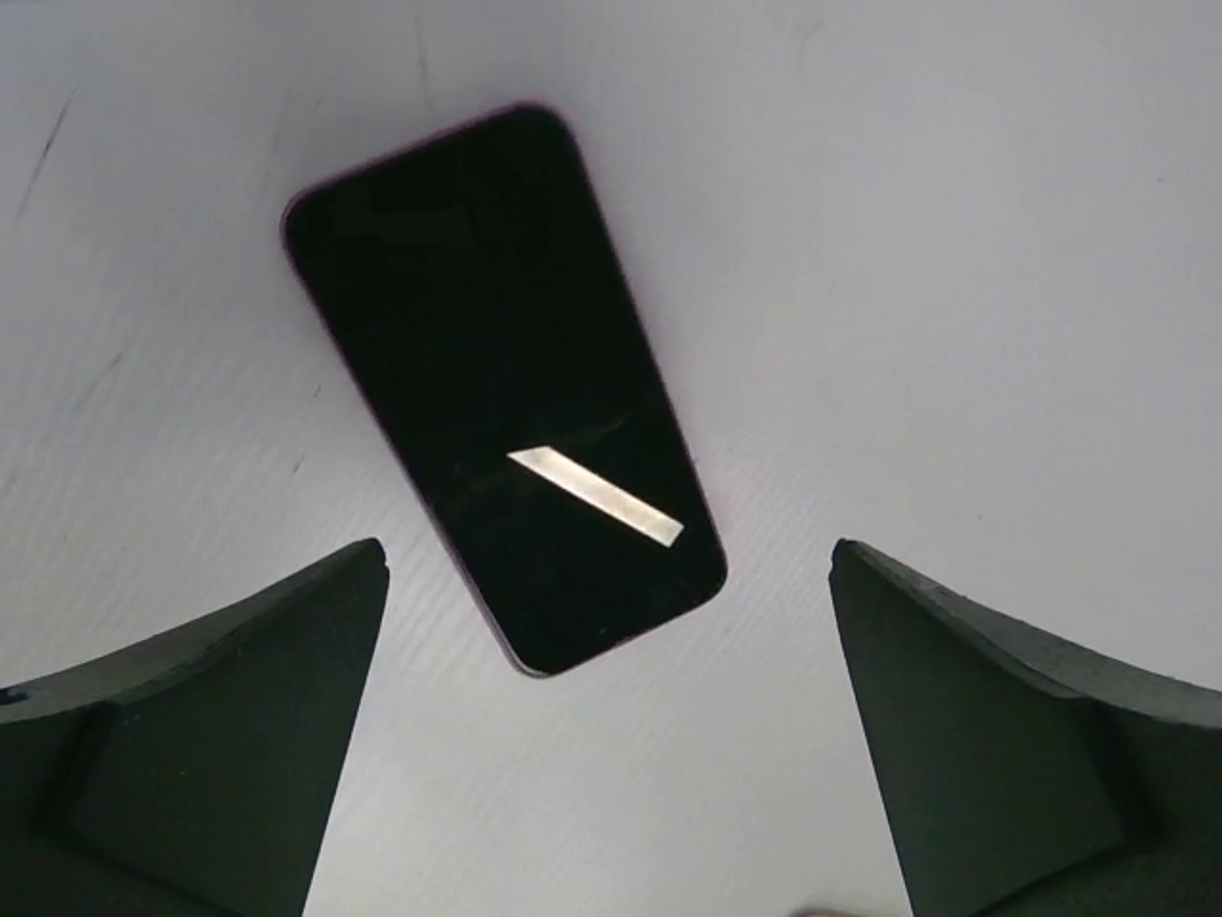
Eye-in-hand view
Question: Let's figure out how wide the phone is.
Answer: 6.8 cm

Question: How far do you reckon the phone @ (506, 373) is from the bench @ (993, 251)?
Answer: Around 14.6 cm.

Question: If you measured the phone with a tape, what would you get along its longest side?
Answer: It's 14.4 cm long.

Question: Is it the bench or the phone that's closer to the camera?
Answer: I'd say the phone.

